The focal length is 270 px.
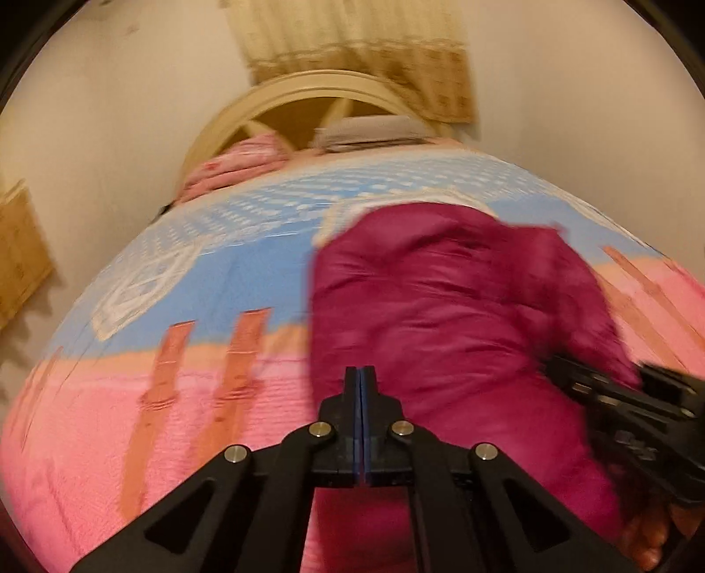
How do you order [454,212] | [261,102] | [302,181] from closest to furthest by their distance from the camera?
[454,212], [302,181], [261,102]

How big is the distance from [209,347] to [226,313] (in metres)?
0.061

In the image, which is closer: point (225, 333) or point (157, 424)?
point (157, 424)

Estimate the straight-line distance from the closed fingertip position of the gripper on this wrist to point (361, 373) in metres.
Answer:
0.022

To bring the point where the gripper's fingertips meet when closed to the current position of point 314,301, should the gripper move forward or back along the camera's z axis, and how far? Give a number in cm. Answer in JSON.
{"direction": "forward", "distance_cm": 7.2}

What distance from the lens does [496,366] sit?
0.394 ft

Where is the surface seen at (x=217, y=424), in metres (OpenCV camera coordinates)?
(-0.123, 0.109, 0.202)

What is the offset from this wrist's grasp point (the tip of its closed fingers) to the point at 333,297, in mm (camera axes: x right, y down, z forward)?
(-15, -39, 60)

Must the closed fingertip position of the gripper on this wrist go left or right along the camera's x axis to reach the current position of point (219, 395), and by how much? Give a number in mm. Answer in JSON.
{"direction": "left", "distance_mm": 130}

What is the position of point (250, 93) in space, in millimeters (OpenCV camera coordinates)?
(-639, -1280, 1199)

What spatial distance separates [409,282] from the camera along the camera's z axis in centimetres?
17.6

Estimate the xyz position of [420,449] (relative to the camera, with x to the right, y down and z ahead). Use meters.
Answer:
(0.018, 0.040, 0.065)

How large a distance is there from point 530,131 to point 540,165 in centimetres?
25.7

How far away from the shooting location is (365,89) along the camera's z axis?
1249 millimetres

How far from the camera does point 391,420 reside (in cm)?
8.1

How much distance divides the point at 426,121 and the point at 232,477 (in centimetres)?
182.5

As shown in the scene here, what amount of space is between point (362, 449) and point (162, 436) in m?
0.243

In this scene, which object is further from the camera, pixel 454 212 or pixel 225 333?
pixel 225 333

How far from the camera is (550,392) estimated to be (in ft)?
0.350

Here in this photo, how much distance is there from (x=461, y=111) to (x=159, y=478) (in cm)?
199.9

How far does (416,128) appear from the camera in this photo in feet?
3.859

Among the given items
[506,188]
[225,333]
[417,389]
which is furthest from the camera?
[506,188]

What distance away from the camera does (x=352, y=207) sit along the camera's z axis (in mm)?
539

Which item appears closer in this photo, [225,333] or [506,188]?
[225,333]

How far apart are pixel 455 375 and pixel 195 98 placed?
2.043 meters

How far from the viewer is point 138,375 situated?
258 mm

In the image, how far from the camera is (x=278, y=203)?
0.662 m
